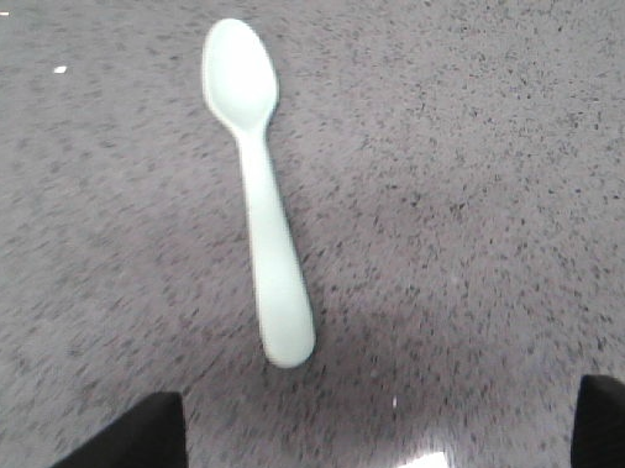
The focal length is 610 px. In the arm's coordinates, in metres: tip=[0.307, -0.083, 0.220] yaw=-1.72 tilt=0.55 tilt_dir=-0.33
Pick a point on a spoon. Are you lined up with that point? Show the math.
Spoon: at (240, 83)
Spot straight below the gripper: (330, 392)
Error right in the picture: about -0.044 m
Error up in the picture: about 0.141 m
Picture right, in the arm's axes = (cos(yaw), sin(yaw)) = (cos(-1.72), sin(-1.72)) = (-0.149, -0.989)
Picture up, in the arm's axes = (-sin(yaw), cos(yaw)) = (0.989, -0.149)
Move = error right * picture right + error up * picture up = -0.044 * (-0.149, -0.989) + 0.141 * (0.989, -0.149) = (0.146, 0.023) m
Target = tip + move = (0.307, -0.083) + (0.146, 0.023) = (0.453, -0.060) m
Distance to move = sqrt(0.146^2 + 0.023^2) = 0.148 m
Lined up (within 0.02 m)? 0.148 >= 0.02, so no
